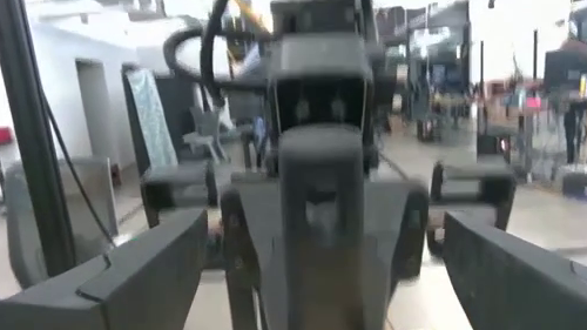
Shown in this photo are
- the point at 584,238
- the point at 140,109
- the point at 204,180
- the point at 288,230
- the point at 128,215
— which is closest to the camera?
the point at 288,230

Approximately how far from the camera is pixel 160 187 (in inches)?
7.74

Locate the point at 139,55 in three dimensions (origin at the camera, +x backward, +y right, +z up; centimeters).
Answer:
(-577.5, -235.6, 166.7)

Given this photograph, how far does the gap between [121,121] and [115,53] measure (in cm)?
100.9

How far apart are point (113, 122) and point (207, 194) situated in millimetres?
6167

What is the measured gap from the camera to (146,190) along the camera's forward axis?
194 millimetres

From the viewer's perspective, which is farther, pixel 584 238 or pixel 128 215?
pixel 128 215

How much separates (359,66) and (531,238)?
3.558 m

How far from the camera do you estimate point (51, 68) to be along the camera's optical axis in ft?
16.988

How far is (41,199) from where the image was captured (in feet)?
1.797

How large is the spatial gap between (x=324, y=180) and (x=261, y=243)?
2.54 inches

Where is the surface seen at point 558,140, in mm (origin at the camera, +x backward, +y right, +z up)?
(-4658, 3275, 305)

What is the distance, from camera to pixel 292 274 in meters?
0.122

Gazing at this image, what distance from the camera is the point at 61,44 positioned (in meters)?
5.245

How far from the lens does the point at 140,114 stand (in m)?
5.035

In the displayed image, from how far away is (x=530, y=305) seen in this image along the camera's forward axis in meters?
0.072

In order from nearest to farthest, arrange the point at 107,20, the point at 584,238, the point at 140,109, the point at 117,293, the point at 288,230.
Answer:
the point at 117,293
the point at 288,230
the point at 584,238
the point at 140,109
the point at 107,20

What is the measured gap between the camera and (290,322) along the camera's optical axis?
0.429ft

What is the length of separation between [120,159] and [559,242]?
5.619 meters

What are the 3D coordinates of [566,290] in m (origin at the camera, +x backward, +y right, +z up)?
(-0.064, 0.046, -0.021)

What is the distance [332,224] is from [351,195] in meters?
0.011

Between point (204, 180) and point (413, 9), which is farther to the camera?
point (413, 9)

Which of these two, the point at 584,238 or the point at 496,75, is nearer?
the point at 584,238
